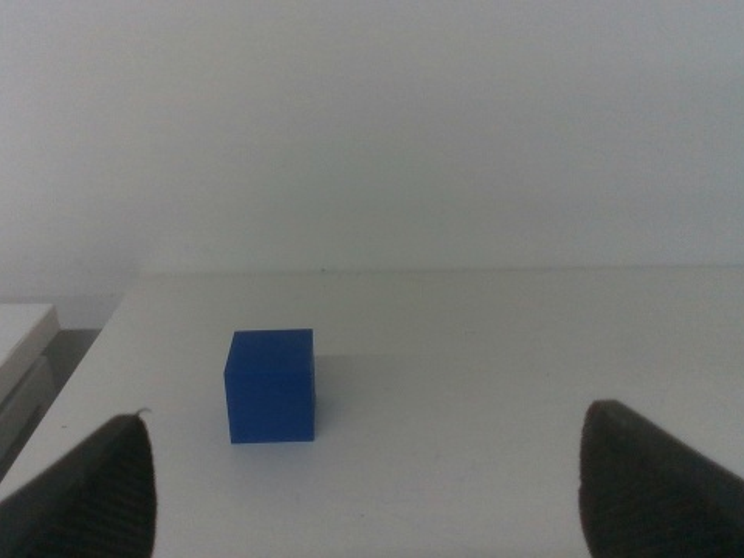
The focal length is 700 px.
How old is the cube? I can't tell the cube's age from a photo.
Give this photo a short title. Blue Cube on a White Table
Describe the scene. A plain blue cube sits on a white table in front of a pale wall, left of centre. Two dark gripper fingers show at the lower left and right edges. The rest of the tabletop is mostly bare.
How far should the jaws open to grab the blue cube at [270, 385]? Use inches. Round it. 2
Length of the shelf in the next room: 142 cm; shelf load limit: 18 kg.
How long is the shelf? The shelf is 142 cm long.
